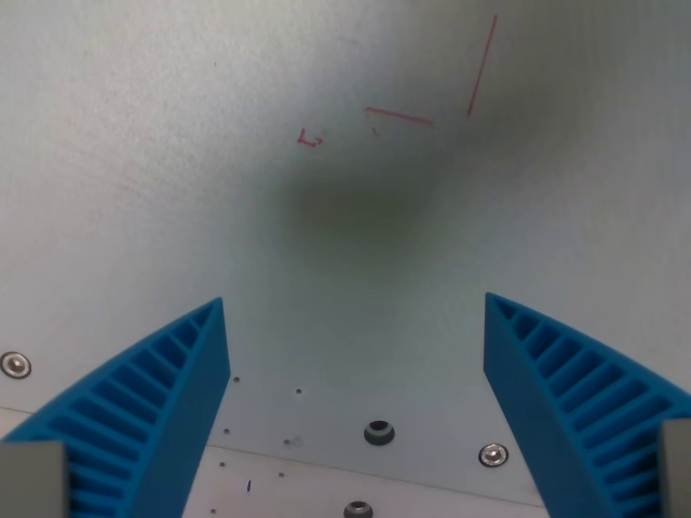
> I want to know how far the longer red stroke @ column 484, row 60 is from the camera.
Around 24.0 cm.
> what depth is the point at column 239, row 207 at
Around 26.3 cm.
> I'd like the distance from the camera to the pale grey tabletop @ column 162, row 162.
Around 25.5 cm.
